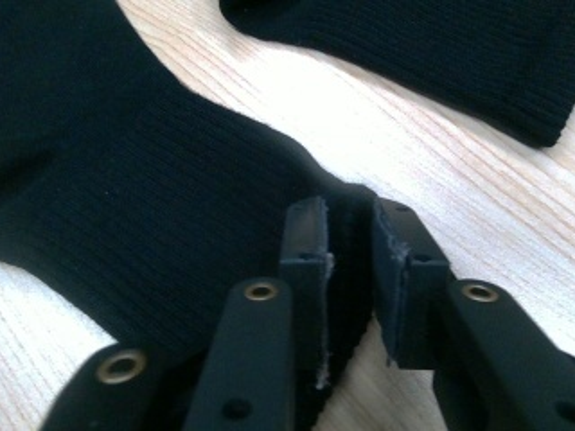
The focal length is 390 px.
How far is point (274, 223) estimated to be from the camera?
0.10 m

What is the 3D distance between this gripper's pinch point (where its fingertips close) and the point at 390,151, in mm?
38

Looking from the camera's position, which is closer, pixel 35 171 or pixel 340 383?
pixel 340 383

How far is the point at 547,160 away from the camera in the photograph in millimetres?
119

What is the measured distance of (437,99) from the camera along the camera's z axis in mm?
131

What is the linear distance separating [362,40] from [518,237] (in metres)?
0.09

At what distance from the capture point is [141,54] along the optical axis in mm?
143

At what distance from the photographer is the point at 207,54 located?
5.94 inches

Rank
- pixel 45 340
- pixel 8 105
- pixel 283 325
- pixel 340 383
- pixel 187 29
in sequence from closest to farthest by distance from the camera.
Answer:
1. pixel 283 325
2. pixel 340 383
3. pixel 45 340
4. pixel 8 105
5. pixel 187 29

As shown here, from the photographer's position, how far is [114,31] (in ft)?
0.49

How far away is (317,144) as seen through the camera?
0.426 feet

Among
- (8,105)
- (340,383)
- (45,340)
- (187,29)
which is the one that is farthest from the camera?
(187,29)

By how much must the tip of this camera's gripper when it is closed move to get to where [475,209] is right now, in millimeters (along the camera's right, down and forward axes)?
(42, -10, 4)

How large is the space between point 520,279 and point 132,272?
0.342 ft

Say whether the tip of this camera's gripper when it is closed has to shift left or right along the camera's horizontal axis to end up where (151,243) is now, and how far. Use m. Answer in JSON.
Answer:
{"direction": "left", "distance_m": 0.049}

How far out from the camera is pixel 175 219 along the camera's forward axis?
10.4 centimetres

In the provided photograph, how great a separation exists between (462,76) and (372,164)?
46mm

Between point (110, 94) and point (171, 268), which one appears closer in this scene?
point (171, 268)

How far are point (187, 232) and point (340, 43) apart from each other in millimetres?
91

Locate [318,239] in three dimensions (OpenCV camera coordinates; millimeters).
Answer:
(7, 5, 81)

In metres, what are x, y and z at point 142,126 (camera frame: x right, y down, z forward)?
(-0.045, -0.028, 0.123)

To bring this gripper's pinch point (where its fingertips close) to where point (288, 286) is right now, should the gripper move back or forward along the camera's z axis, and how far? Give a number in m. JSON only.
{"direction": "back", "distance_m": 0.040}

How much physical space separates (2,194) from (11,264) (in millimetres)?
20

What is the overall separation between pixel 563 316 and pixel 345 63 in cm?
10.7

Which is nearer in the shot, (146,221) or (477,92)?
(146,221)

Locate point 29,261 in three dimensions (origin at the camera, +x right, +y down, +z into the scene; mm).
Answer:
(-67, 12, 104)

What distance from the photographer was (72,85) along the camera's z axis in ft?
0.45
